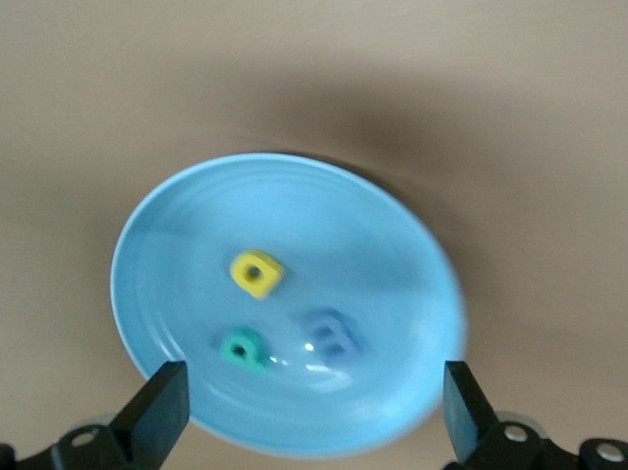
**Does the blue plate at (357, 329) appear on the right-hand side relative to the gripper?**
Yes

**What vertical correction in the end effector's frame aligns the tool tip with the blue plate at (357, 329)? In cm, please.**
2.1 down

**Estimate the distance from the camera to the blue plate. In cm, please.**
26.2

